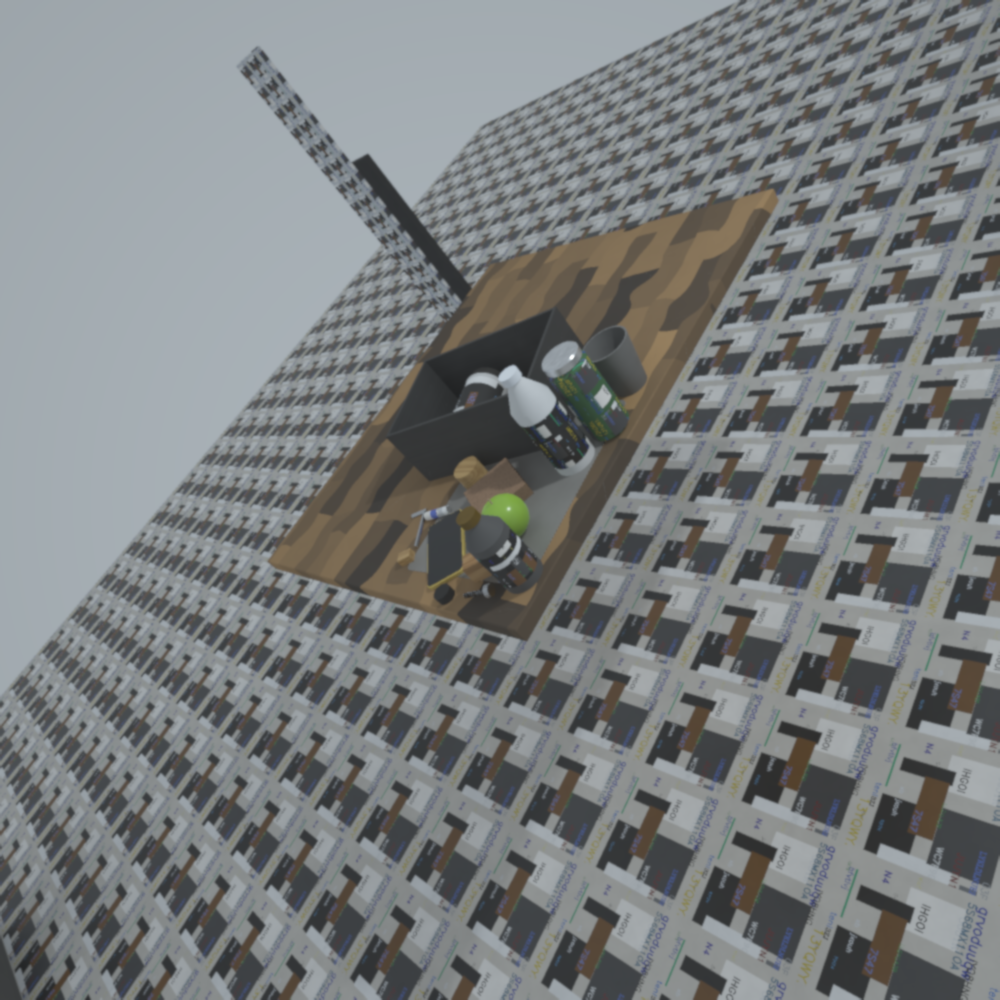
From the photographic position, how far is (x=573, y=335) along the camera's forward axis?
1287 millimetres

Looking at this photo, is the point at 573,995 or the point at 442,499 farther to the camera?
the point at 573,995

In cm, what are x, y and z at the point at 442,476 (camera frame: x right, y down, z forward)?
(-10.2, -4.2, 136.6)

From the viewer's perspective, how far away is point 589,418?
1.11m

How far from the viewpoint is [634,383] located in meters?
1.18

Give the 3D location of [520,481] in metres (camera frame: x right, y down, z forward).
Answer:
(0.031, -0.028, 1.171)

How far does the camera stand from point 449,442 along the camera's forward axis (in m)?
1.29

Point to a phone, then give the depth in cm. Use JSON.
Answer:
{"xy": [445, 551], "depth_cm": 119.9}

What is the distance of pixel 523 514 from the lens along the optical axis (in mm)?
1097

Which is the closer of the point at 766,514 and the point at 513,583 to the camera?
the point at 513,583

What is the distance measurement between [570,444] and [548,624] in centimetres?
123.9

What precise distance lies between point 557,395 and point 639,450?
1.38 m

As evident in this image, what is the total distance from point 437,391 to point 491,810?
1.12 meters

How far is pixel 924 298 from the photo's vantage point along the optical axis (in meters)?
2.22

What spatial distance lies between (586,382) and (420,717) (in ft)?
5.07

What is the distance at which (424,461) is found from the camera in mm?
1347

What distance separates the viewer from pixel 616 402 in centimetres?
112.1

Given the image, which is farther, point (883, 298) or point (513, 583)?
point (883, 298)
